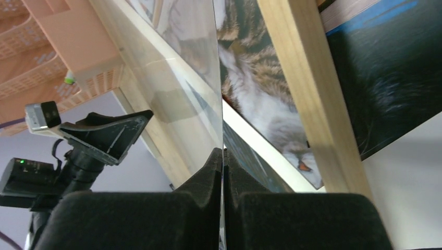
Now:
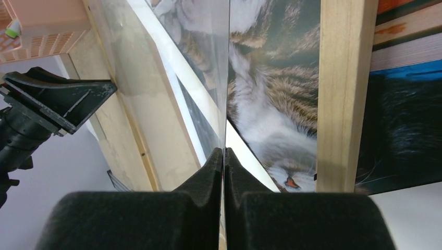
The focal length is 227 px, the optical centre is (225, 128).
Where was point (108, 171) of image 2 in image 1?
[170, 185]
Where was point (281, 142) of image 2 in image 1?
[281, 126]
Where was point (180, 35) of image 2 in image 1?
[179, 47]
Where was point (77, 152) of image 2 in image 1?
[142, 171]
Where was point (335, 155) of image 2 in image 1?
[321, 127]
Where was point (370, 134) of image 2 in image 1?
[352, 97]
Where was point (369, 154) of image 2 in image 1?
[359, 120]
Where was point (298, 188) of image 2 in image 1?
[311, 170]
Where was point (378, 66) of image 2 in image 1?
[332, 25]
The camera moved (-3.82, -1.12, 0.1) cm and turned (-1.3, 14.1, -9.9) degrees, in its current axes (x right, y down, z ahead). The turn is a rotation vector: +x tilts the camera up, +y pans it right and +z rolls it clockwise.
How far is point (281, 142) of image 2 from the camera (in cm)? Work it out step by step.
In image 1: (281, 126)
Lens distortion: small
With the camera's turn undone = (281, 126) rotated by (1.3, -14.1, 9.9) degrees = (224, 126)
Parallax in x = 224 - 281 = -57 px
Pixels from centre = 224 - 225 = -1 px
Depth = (focal length * move right - pixels from centre * move ahead) / parallax = (227 * (-3.82) - (-1) * 0.1) / (-57) = (-867.14 - (-0.1)) / (-57) = -867.04 / (-57) = 15.2 cm
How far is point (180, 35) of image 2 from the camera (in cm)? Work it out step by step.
In image 1: (179, 47)
Lens distortion: small
With the camera's turn undone = (179, 47) rotated by (1.3, -14.1, 9.9) degrees = (133, 22)
Parallax in x = 133 - 180 = -47 px
Pixels from centre = 133 - 225 = -92 px
Depth = (focal length * move right - pixels from centre * move ahead) / parallax = (227 * (-3.82) - (-92) * 0.1) / (-47) = (-867.14 - (-9.2)) / (-47) = -857.94 / (-47) = 18.3 cm
